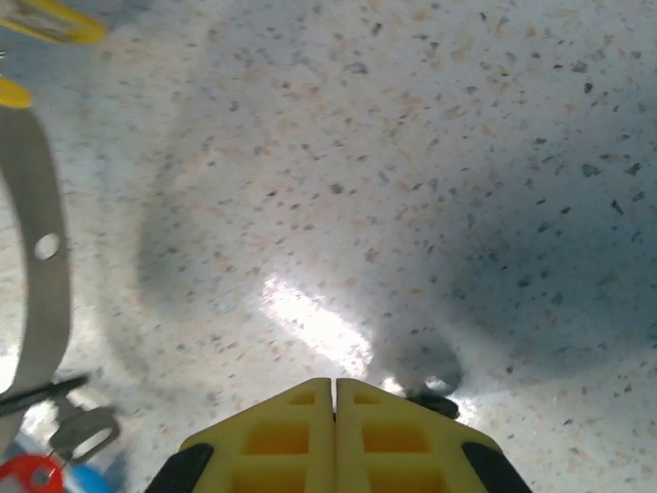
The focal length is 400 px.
Checking: how far is pixel (x=582, y=460) from pixel (x=147, y=102), in centimetres? Just the number.
Answer: 18.7
Looking at this photo, what's the depth of pixel (x=307, y=407), in centimetres? Just the number.
Answer: 7.6
I'd like to know the distance between pixel (x=496, y=82) and pixel (x=630, y=310). I need it in centimetres. Just the number.
Answer: 7.2
Looking from the camera, how much further away is pixel (x=147, y=102) than pixel (x=582, y=460), in centimetres? Just the number.
Answer: 3.0
